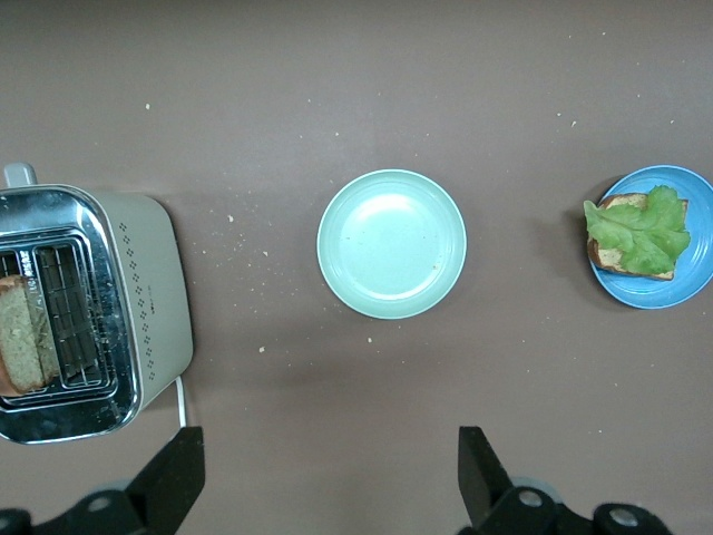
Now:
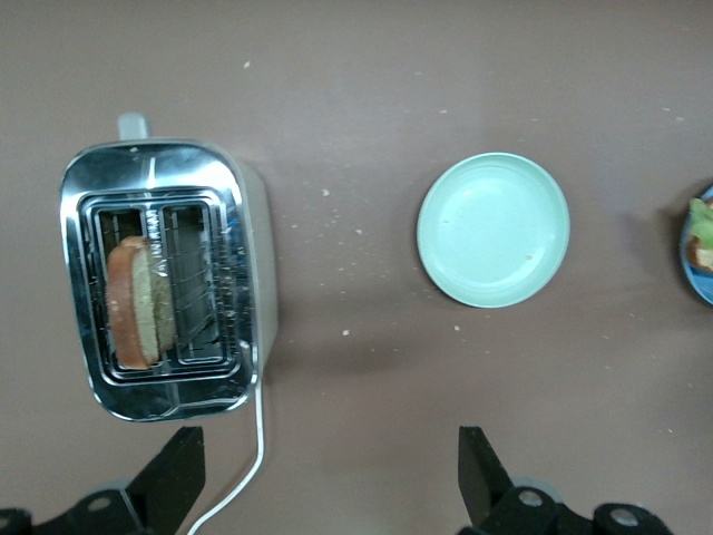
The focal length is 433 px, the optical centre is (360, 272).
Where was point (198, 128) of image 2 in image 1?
[108, 168]
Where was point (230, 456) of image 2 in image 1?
hidden
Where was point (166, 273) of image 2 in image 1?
[43, 307]
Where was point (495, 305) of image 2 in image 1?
[403, 316]
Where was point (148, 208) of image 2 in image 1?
[22, 250]
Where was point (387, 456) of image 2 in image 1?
[313, 466]
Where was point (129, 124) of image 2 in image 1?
[15, 173]
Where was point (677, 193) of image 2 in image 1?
[581, 195]
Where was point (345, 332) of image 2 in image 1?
[262, 349]
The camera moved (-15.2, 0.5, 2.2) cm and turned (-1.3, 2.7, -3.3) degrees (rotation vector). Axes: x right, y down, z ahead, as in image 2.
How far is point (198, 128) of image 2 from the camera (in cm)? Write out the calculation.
Same point in image 1: (108, 168)
Lens distortion: small
Without the rotation = (108, 168) rotated by (1.3, -2.7, 3.3) degrees = (85, 139)
Disparity in x = 85 - 198 = -113 px
Pixels from centre = 85 - 360 = -275 px
Depth = (focal length · move right - pixels from centre · move ahead) / disparity = (433 · (-15.2) - (-275) · 2.2) / (-113) = (-6581.6 - (-605)) / (-113) = -5976.6 / (-113) = 52.9 cm
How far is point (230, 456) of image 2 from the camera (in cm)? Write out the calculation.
Same point in image 1: hidden, so can't triangulate
Estimated depth ≈ 58.8 cm
